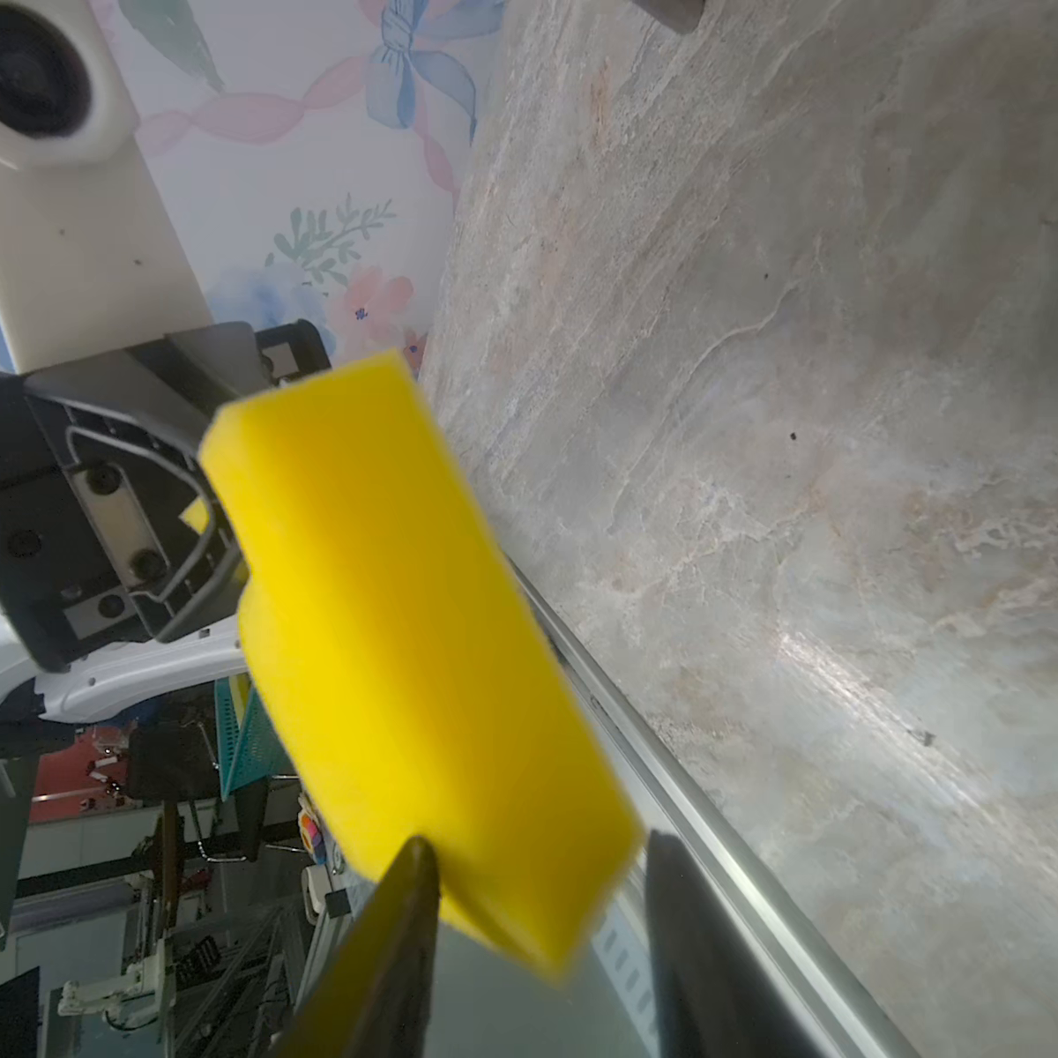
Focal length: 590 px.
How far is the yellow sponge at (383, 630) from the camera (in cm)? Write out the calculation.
Physical span ≈ 8.6 cm
Edge pixels: (264, 393), (558, 976)
Span in the image = √((558 - 264)² + (976 - 393)²) = 653 px
Depth = focal length × physical span / span in the image = 590 × 8.6 / 653 = 7.8 cm
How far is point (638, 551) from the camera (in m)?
0.36
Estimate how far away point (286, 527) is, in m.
0.08
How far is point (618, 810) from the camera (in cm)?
8.8
